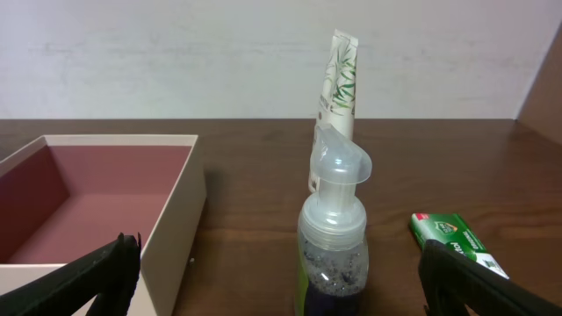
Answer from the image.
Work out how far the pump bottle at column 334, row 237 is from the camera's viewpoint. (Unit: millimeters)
162mm
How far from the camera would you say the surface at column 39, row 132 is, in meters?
0.551m
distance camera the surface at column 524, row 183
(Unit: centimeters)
42.0cm
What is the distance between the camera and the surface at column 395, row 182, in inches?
16.6in
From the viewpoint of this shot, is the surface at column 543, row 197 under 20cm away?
no
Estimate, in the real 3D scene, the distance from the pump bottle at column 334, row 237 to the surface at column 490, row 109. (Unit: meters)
0.646m
